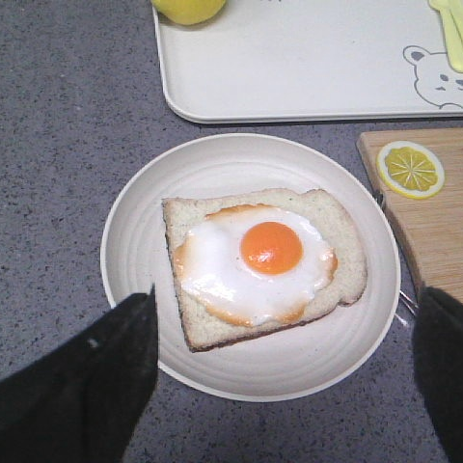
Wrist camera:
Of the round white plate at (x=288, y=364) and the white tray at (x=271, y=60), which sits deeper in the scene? The white tray is deeper.
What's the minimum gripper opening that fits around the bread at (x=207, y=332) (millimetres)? That'd be about 132 mm.
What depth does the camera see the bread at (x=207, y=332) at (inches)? Its depth is about 11.2 in.
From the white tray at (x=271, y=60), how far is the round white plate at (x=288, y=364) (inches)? I'd say 11.6 in.
